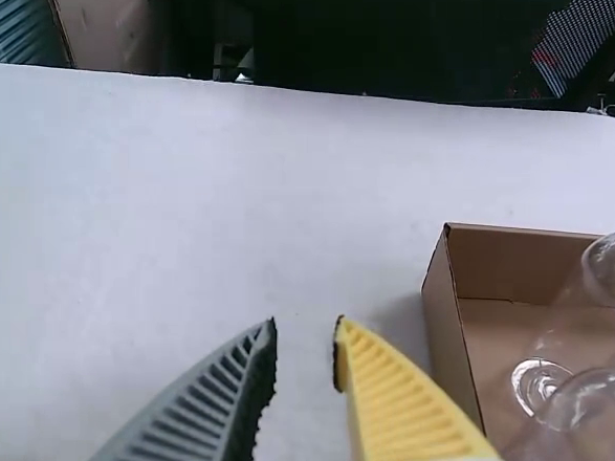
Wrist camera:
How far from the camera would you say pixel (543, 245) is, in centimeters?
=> 24.2 cm
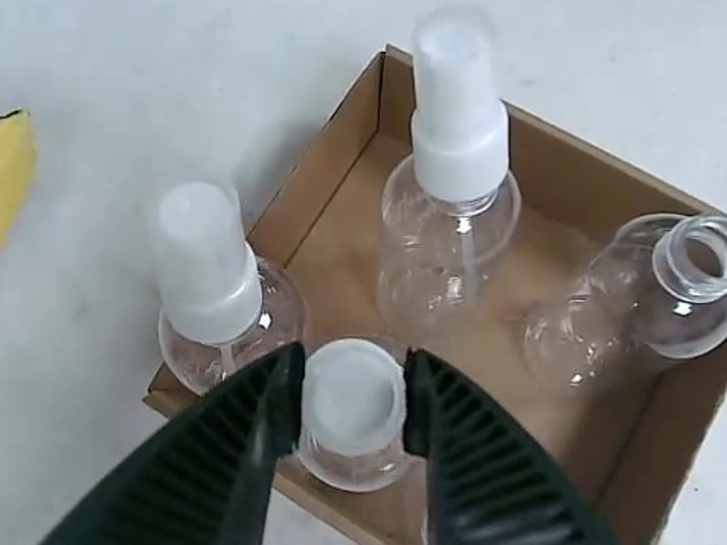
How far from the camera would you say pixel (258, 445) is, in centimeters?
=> 11.2 cm
